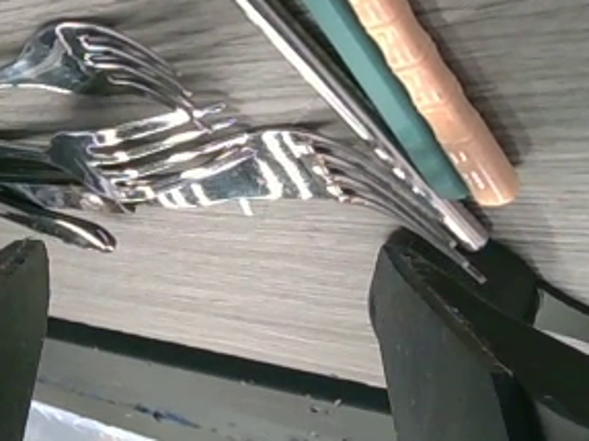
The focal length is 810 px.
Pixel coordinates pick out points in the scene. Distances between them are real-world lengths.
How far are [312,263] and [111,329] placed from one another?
173 millimetres

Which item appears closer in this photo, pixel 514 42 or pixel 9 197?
pixel 514 42

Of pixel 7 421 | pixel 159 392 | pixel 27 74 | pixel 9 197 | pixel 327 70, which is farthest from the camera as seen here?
pixel 159 392

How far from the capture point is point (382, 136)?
156 millimetres

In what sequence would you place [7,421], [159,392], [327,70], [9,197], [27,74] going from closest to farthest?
[7,421] → [327,70] → [27,74] → [9,197] → [159,392]

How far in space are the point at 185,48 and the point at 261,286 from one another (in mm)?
101

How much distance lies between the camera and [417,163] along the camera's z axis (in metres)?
0.154

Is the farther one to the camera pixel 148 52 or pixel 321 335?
pixel 321 335

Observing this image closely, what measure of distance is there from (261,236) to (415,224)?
0.059m

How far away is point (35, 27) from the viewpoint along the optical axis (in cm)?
18.0

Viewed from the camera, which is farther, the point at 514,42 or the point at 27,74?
the point at 27,74

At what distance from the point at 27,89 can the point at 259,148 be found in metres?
0.070

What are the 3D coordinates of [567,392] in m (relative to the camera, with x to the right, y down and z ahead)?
(0.026, 0.016, 0.082)

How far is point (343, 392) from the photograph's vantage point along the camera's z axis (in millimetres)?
299

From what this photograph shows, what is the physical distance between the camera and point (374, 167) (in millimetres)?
166

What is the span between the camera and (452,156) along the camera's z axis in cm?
14.8

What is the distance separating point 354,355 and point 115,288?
9.8 centimetres

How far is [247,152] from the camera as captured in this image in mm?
183

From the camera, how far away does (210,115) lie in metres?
0.178

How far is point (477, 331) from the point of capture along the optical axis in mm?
101

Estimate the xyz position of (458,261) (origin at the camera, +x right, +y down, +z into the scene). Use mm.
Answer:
(35, 8, 177)

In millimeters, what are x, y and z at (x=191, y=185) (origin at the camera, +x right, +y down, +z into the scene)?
(-25, -9, 194)

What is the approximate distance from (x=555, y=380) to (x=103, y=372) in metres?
0.349
